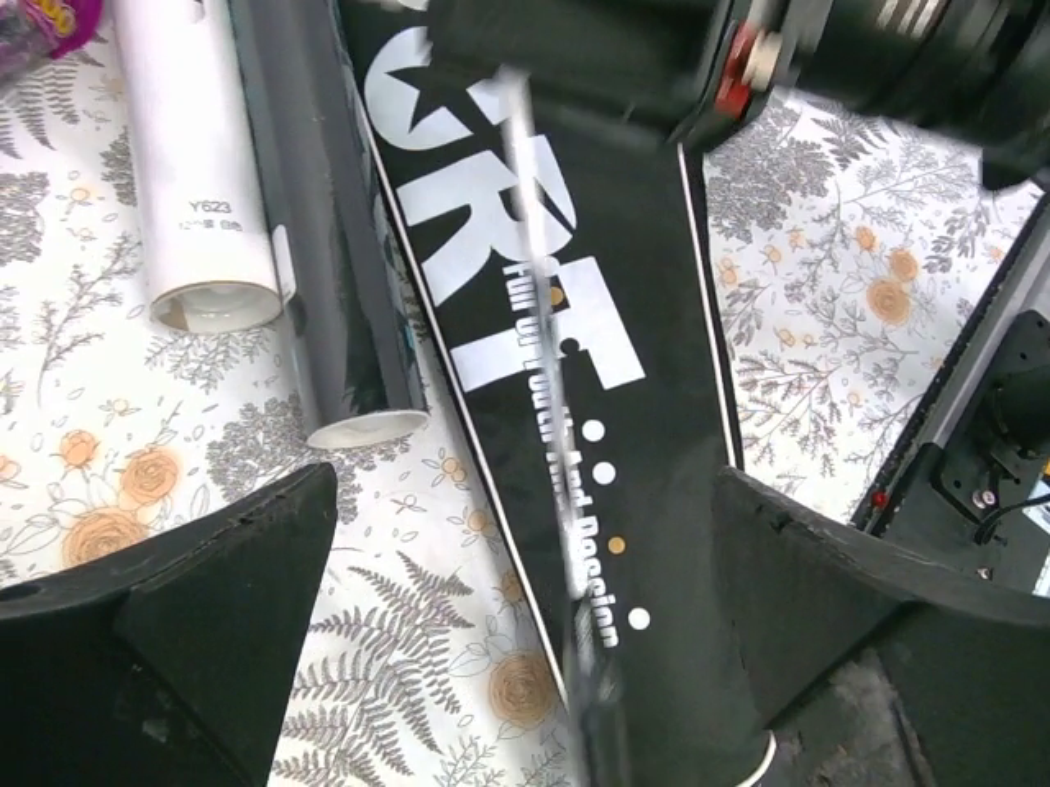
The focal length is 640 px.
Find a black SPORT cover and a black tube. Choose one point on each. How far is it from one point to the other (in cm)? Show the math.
Black SPORT cover: at (643, 368), depth ≈ 36.7 cm
Black tube: at (322, 195), depth ≈ 35.5 cm
Gap across the image ≈ 20.5 cm
Depth gap = 36.7 - 35.5 = 1.2 cm
Straight-line distance = sqrt(gap across the image^2 + depth gap^2) = sqrt(20.5^2 + 1.2^2) = 20.5 cm
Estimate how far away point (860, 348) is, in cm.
48.9
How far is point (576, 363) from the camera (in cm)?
37.0
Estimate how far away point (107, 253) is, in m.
0.373
